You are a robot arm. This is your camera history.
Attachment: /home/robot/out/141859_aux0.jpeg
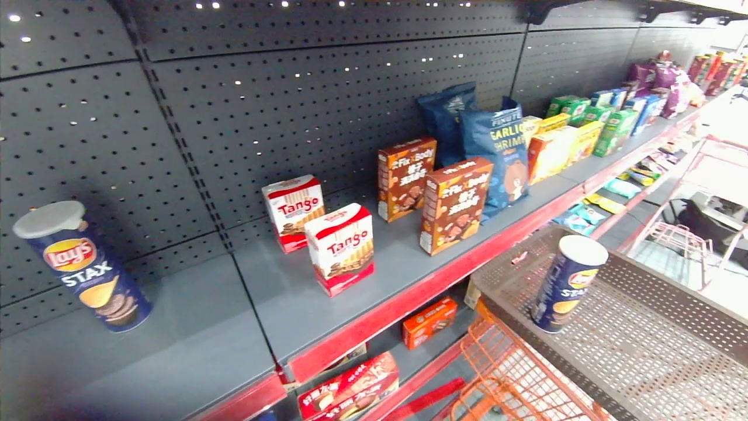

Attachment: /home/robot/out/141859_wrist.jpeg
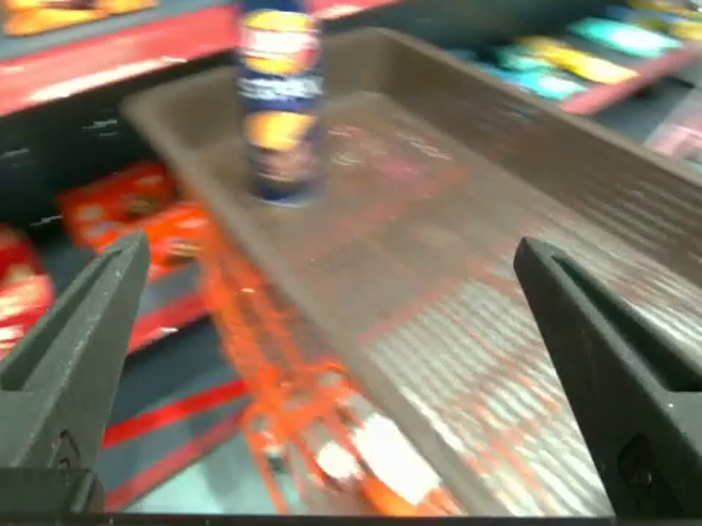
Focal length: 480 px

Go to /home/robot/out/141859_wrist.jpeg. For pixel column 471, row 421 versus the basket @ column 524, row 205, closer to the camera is pixel column 471, row 421.
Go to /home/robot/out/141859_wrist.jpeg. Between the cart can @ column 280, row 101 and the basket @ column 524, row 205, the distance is 26.4 centimeters.
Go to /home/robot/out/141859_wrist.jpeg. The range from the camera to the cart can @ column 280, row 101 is 41.4 centimeters.
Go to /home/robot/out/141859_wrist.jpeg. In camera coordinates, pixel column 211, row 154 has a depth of 53.3 centimeters.
